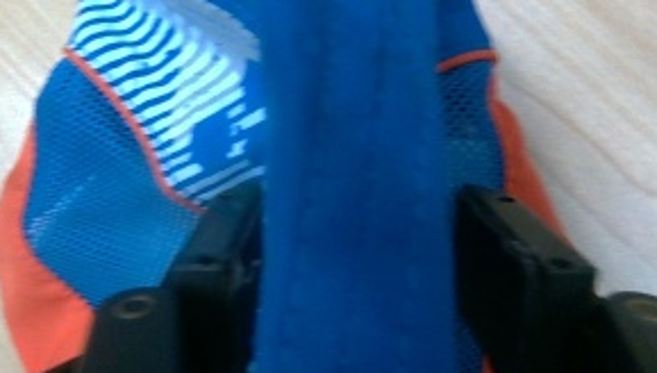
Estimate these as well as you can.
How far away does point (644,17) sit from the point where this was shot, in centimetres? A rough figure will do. I'd estimate 16 centimetres.
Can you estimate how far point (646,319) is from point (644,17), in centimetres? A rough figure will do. Close to 13 centimetres.
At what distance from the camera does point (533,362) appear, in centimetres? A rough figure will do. Point (533,362) sits about 7 centimetres away.
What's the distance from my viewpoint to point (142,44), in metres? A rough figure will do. 0.12 metres, roughly.
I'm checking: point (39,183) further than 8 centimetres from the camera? Yes
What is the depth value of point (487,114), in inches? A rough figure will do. That's 5 inches.
